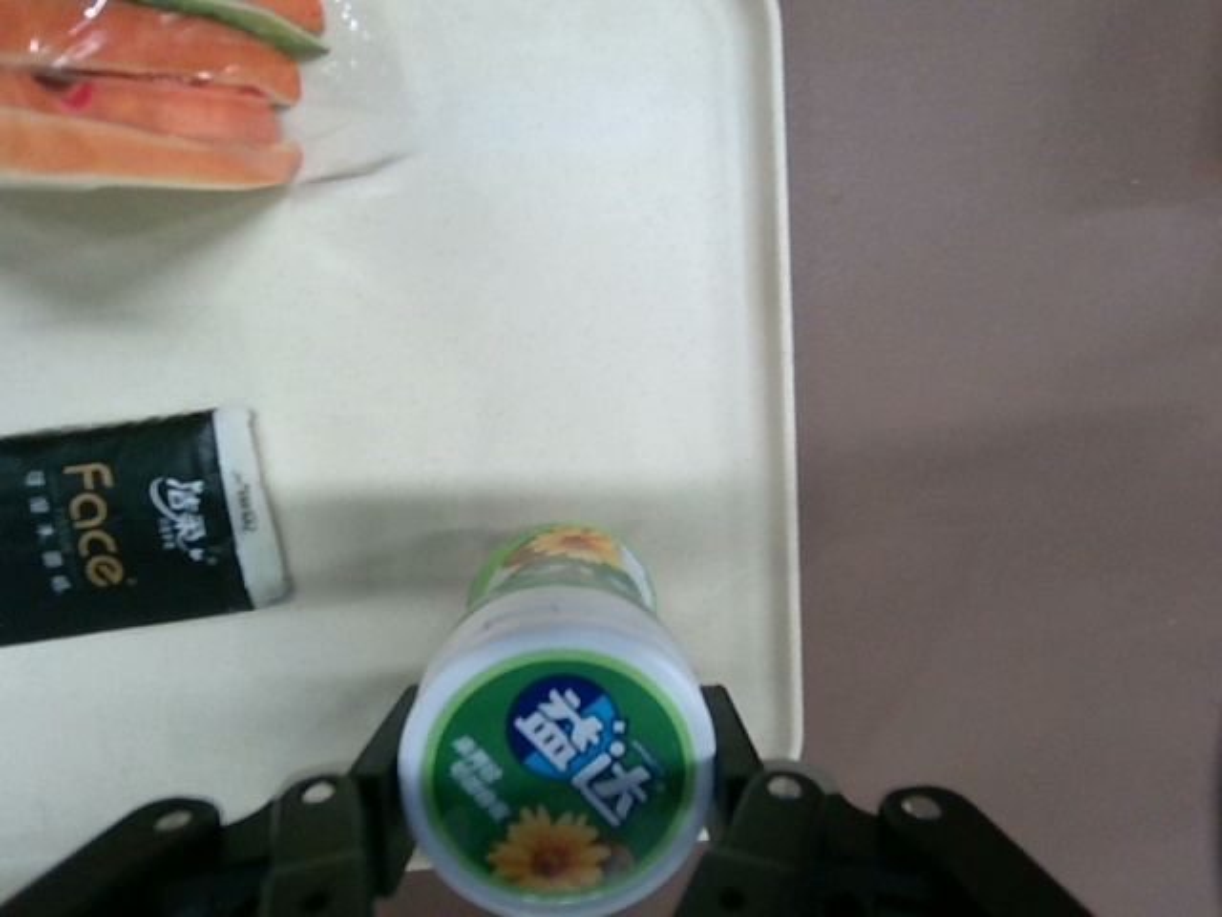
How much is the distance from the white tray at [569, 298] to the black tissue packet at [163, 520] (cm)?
~12.0 centimeters

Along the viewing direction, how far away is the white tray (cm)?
~21.0 centimeters

